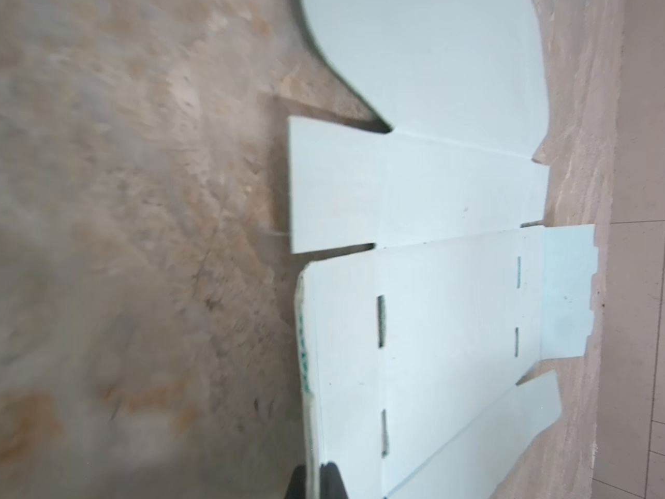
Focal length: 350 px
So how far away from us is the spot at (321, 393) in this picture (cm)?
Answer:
11.1 cm
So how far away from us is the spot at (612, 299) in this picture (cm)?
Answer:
48.6 cm
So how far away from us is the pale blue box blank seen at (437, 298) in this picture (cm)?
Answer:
15.7 cm
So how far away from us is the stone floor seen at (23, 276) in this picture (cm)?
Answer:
6.4 cm
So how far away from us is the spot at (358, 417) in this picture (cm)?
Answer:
12.3 cm
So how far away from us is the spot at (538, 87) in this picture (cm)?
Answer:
24.4 cm
